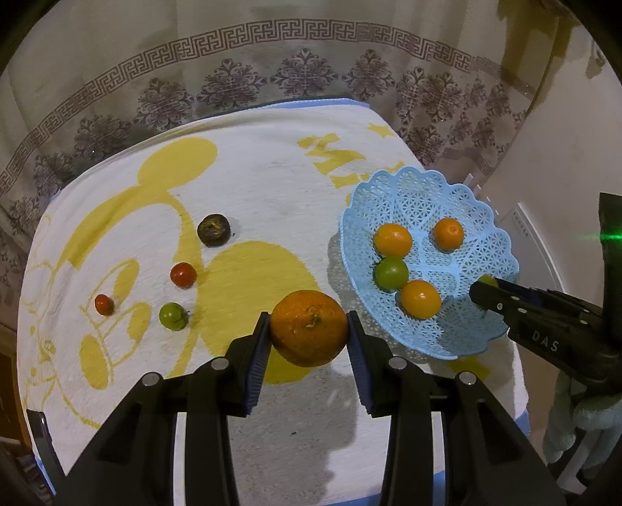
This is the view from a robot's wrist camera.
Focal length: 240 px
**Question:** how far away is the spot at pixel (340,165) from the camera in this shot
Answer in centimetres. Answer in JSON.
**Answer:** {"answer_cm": 31.4}

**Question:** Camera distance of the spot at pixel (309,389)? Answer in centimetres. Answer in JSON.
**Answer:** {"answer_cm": 19.8}

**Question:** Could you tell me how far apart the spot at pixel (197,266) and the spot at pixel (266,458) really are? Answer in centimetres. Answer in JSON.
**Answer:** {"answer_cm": 21.8}

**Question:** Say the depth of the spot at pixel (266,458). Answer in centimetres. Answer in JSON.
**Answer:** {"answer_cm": 16.3}

